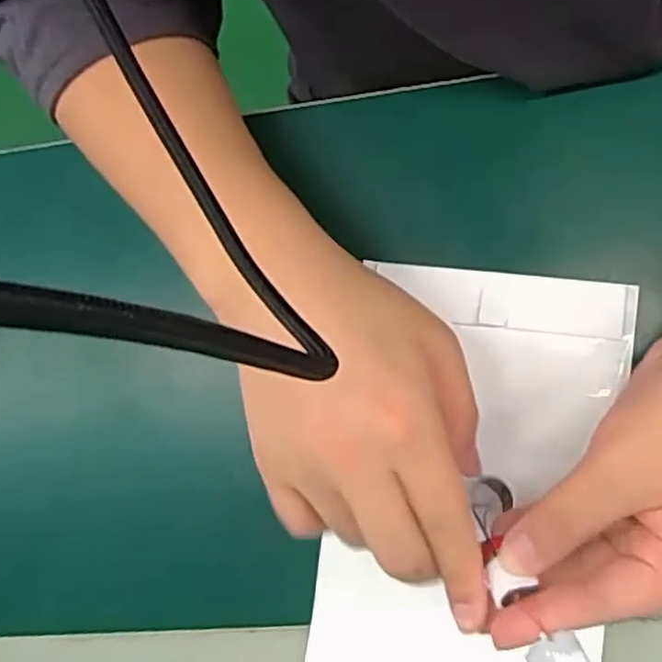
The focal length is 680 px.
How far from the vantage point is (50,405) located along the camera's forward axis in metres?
0.44

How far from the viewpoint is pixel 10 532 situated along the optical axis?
438 millimetres

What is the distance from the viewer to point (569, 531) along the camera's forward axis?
0.25 meters

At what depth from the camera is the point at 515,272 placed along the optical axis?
1.209 feet

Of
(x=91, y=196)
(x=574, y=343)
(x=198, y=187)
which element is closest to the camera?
(x=198, y=187)

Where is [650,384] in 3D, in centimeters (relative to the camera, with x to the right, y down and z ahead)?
(12.3, 2.0, 24.6)

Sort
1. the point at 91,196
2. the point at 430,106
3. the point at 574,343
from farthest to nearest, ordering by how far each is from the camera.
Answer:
the point at 91,196 > the point at 430,106 > the point at 574,343

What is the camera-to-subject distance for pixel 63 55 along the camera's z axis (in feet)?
1.11

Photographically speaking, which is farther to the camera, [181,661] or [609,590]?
[181,661]

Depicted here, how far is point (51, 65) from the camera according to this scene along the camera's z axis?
0.34m

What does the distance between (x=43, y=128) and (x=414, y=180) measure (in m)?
1.85

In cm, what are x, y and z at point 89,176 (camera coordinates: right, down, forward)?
(-16.2, -10.7, 49.1)

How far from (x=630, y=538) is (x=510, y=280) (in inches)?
6.01

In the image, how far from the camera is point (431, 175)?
0.39 meters

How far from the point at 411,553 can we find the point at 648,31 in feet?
0.86

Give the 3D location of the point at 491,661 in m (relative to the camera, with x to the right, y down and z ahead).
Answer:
(0.084, 0.168, 0.337)

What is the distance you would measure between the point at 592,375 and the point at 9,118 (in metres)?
1.97

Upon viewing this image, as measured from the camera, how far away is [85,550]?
42.5cm

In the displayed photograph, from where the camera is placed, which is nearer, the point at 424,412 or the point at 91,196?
the point at 424,412

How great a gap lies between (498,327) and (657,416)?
129 millimetres

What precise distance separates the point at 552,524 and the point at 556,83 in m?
0.23

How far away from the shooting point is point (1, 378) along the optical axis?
0.45 meters
